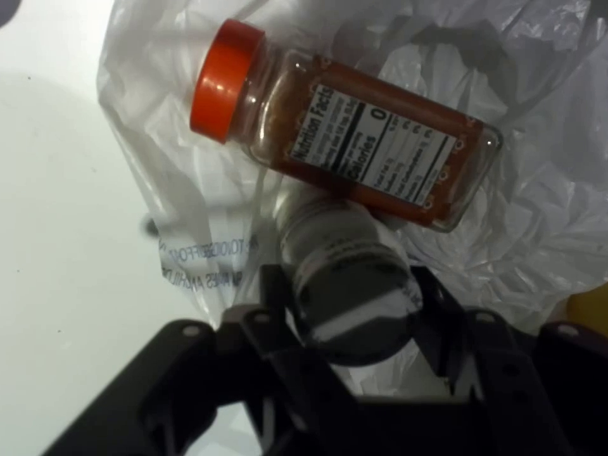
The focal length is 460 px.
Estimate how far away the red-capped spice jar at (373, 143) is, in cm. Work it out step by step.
True size ≈ 10.5 cm
Edges: (201, 72), (477, 186)
Apparent size = √((477 - 201)² + (186 - 72)²) = 299 px
Distance = focal length · true size / apparent size = 460 · 10.5 / 299 = 16.2 cm
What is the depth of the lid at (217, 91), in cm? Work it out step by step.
True size ≈ 4.0 cm
Edges: (202, 134), (243, 23)
Apparent size = √((243 - 202)² + (134 - 23)²) = 118 px
Distance = focal length · true size / apparent size = 460 · 4.0 / 118 = 15.6 cm
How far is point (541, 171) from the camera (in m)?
0.19
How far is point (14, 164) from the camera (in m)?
0.22
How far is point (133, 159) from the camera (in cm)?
20.5
